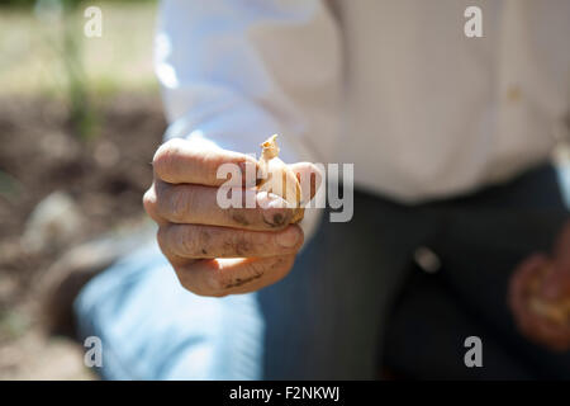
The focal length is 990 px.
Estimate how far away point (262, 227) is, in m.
0.504
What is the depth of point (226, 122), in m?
0.601
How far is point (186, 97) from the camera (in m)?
0.627
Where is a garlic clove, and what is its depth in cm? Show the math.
Location: (279, 178)
Edge pixels: (262, 144), (300, 220)
Apparent size = sqrt((300 - 262)^2 + (220 - 144)^2) = 85 px
Real size: about 4.3 cm
Depth = focal length * real size / apparent size = 990 * 4.3 / 85 = 50.1 cm
